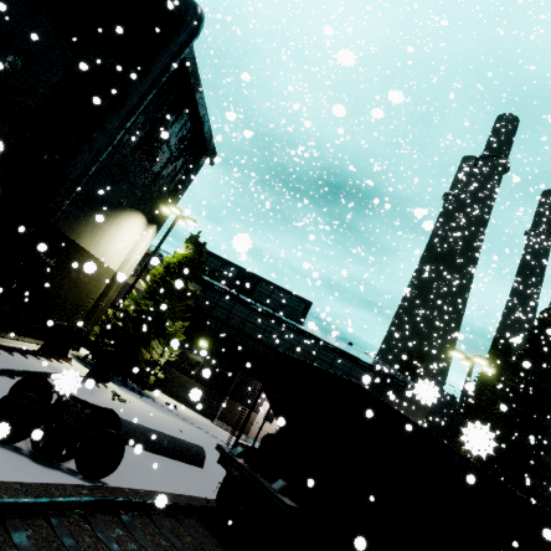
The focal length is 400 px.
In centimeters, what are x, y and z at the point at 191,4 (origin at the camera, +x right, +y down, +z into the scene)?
(-377, -1225, 1659)

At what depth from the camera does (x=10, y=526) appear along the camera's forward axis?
611 cm

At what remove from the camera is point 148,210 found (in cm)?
2506

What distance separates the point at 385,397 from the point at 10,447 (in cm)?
2260

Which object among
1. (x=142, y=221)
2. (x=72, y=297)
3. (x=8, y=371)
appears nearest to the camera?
(x=8, y=371)

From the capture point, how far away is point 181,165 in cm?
2621

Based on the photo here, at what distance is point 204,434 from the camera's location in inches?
829

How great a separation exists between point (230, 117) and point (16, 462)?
25.8 ft

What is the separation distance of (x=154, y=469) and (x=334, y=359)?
56.3ft

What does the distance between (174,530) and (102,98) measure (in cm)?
1571

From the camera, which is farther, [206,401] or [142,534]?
[206,401]

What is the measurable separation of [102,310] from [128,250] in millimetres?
4012

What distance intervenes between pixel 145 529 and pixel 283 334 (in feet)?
65.5

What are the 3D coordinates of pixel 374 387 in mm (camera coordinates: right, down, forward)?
(6515, 7182, 27126)

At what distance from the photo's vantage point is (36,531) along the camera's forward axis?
6442 mm

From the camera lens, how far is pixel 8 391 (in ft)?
38.3

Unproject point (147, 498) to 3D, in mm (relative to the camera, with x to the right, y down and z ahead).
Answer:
(-2933, 5012, 9809)

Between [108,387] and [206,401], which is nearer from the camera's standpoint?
[108,387]

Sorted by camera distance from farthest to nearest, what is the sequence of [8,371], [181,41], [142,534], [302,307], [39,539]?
1. [302,307]
2. [181,41]
3. [8,371]
4. [142,534]
5. [39,539]

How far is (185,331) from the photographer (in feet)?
91.3

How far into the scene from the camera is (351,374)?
27453mm

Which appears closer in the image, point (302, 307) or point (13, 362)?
point (13, 362)

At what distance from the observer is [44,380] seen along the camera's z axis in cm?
1090
